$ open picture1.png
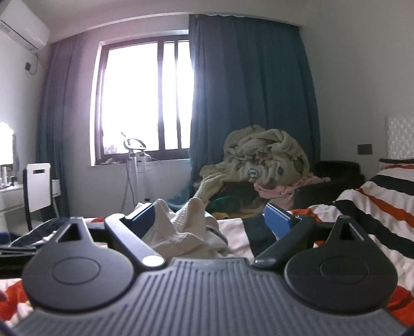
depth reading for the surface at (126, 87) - 6.3 ft
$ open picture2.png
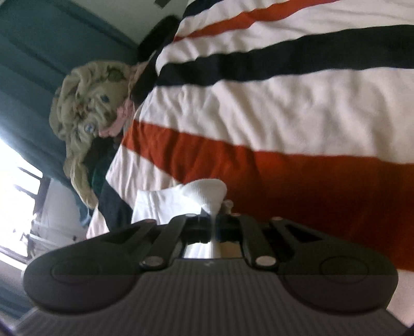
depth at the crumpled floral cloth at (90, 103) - 3.4 ft
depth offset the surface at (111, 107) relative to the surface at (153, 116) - 1.9 ft
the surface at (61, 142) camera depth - 3.9 ft
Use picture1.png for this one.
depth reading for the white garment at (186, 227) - 1.6 ft
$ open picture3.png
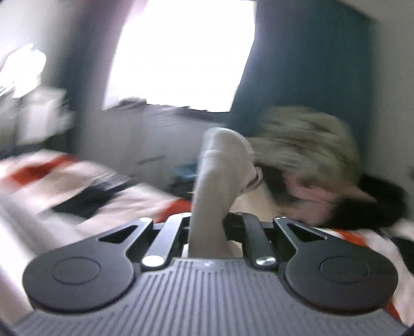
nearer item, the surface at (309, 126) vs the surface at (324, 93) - The surface at (309, 126)
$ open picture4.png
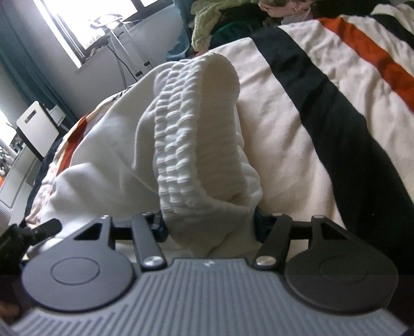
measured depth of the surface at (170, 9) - 3.8 ft
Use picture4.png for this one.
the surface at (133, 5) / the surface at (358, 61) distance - 5.7 ft
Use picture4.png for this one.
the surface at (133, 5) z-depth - 3.8 ft
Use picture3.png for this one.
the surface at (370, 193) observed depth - 3.6 ft
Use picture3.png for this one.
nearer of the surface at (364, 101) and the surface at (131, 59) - The surface at (364, 101)
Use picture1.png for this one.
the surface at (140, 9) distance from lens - 5.2 ft
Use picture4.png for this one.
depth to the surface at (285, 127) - 0.8 ft
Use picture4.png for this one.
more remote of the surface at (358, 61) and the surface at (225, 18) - The surface at (225, 18)
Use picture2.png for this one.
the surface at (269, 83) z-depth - 0.8 ft
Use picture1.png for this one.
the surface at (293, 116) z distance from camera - 6.2 ft
